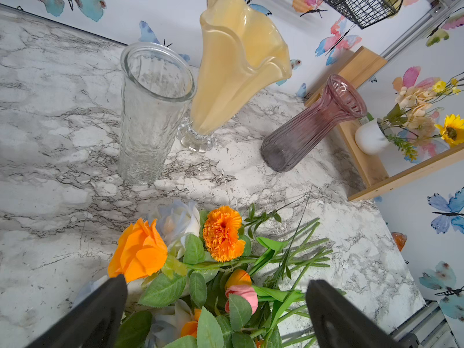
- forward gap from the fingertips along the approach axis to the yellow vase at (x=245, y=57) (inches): 7.8
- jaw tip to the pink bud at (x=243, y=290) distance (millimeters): 177
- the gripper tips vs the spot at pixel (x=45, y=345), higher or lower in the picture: higher
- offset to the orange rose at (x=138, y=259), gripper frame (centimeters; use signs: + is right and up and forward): [-7.8, -7.1, 8.0]
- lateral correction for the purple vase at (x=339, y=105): right
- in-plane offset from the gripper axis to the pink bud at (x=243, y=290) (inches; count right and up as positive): [1.4, -5.6]
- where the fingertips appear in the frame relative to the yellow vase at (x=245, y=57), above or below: below
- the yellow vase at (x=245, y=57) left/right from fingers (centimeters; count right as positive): 3.4
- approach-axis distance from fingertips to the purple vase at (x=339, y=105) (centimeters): 29.1
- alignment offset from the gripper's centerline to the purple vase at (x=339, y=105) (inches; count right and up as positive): [8.4, 1.5]
